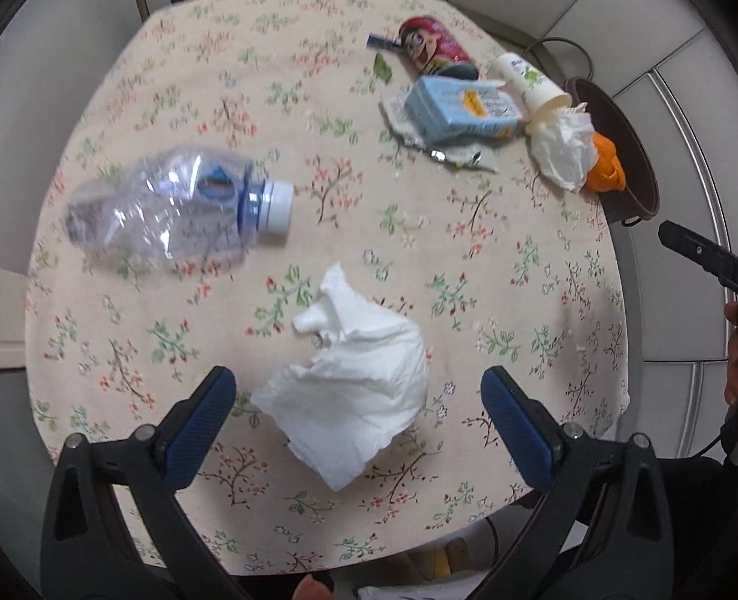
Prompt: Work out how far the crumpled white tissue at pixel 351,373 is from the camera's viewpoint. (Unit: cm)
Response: Around 13.7 cm.

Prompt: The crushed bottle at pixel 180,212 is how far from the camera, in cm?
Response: 14.9 cm from the camera.

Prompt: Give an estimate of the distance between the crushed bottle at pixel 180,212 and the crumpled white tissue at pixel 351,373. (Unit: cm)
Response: About 14.1 cm apart.

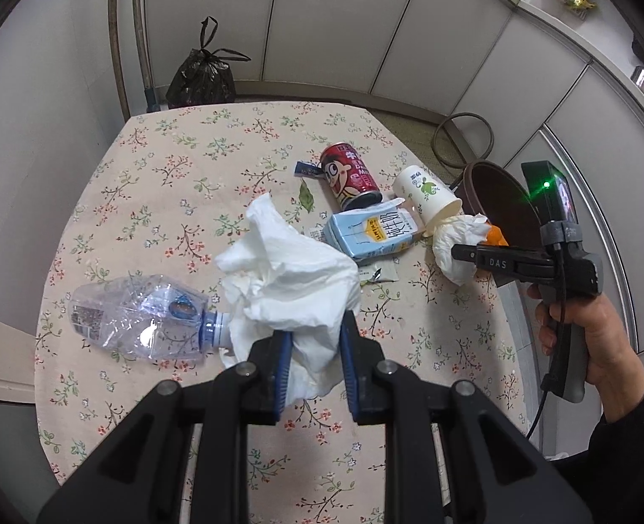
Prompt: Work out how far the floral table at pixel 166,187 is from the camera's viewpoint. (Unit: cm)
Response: Around 26.9 cm.

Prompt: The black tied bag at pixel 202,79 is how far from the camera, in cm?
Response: 50.9 cm from the camera.

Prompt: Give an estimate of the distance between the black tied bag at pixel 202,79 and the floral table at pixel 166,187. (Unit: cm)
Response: About 47.5 cm apart.

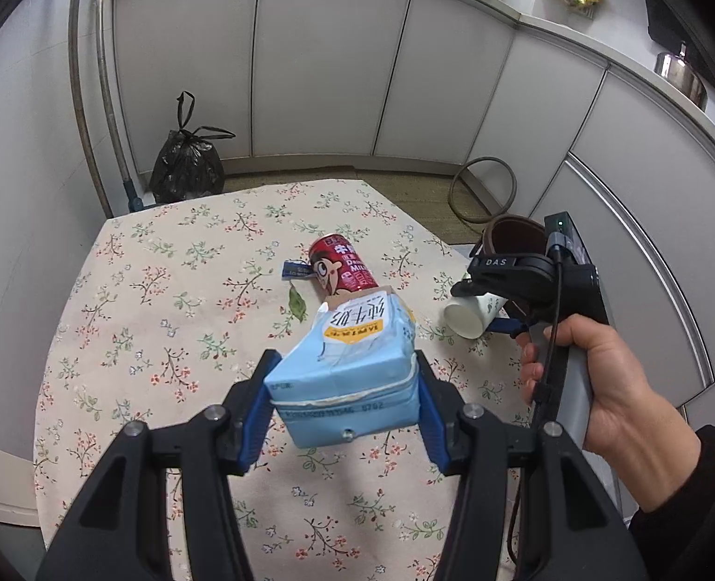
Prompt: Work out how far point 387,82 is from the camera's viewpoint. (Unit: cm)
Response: Around 68.8 cm.

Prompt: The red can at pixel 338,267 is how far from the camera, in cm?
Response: 28.8 cm from the camera.

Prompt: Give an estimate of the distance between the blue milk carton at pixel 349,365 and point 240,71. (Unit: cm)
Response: About 81.2 cm apart.

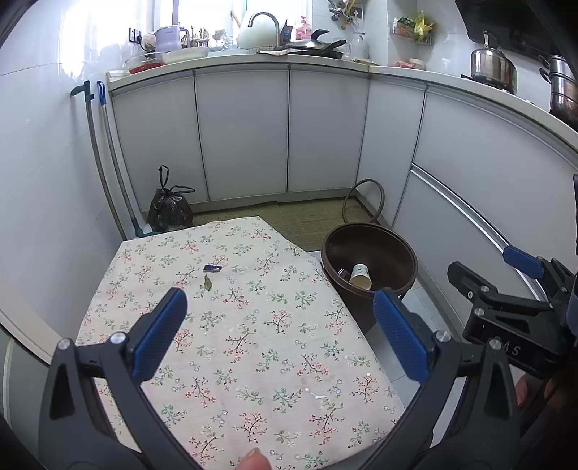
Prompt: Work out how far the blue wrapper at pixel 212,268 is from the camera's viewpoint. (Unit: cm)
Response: Around 51.1 cm.

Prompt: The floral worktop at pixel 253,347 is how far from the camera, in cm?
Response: 36.6 cm from the camera.

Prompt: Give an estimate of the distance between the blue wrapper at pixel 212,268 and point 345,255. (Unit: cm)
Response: About 39.3 cm apart.

